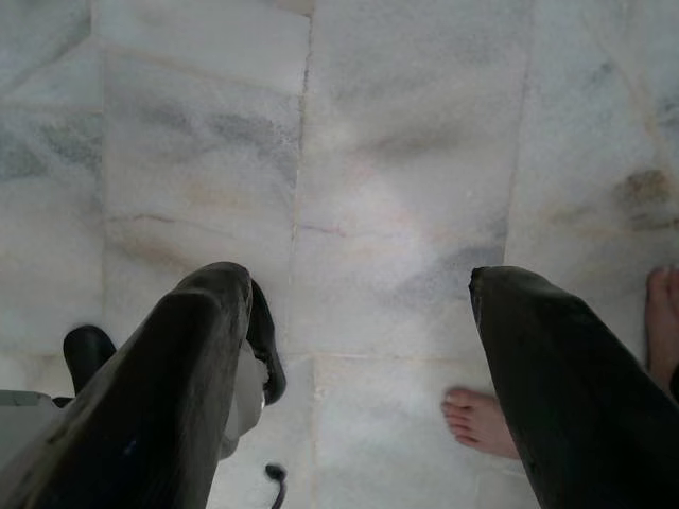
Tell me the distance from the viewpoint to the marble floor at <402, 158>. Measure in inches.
24.5in
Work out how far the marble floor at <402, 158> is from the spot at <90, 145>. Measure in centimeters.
44.6cm
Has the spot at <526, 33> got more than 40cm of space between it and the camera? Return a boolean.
true
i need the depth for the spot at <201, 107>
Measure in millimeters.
608mm
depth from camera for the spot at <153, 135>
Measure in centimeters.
60.8cm
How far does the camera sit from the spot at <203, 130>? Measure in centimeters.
61.0cm
